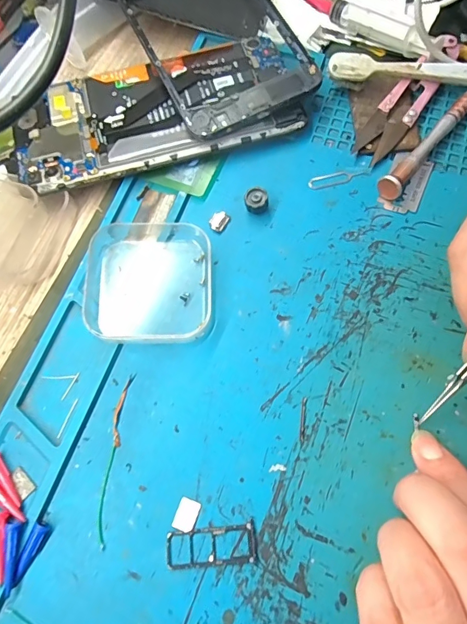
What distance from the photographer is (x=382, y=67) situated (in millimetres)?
240

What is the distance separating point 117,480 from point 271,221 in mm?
155

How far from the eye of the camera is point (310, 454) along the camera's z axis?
0.186 metres

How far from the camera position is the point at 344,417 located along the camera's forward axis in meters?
0.191

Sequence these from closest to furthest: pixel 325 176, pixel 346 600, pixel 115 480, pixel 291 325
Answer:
pixel 346 600 → pixel 115 480 → pixel 291 325 → pixel 325 176

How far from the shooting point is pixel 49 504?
186 mm

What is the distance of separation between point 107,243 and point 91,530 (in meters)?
0.143

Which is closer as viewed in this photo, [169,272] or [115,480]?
[115,480]

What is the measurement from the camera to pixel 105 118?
0.801 ft

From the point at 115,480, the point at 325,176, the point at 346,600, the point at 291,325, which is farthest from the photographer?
the point at 325,176

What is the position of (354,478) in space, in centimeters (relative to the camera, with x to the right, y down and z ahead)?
(5.4, 7.5, 18.1)

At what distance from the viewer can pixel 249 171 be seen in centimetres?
24.0

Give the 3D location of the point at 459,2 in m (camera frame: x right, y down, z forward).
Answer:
(0.148, -0.203, 0.265)

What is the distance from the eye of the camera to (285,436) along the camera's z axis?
190mm

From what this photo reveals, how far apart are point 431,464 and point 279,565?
0.253 feet

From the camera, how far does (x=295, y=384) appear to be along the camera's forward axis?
0.198 m

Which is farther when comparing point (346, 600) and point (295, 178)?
point (295, 178)

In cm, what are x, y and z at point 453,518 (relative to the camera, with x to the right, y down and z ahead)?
(7.2, 6.7, 13.1)

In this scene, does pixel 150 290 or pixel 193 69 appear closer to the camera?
pixel 150 290

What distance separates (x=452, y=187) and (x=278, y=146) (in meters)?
0.103

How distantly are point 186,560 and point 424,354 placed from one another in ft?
0.475

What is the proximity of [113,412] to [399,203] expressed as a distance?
19.0cm

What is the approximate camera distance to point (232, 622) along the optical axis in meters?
0.166
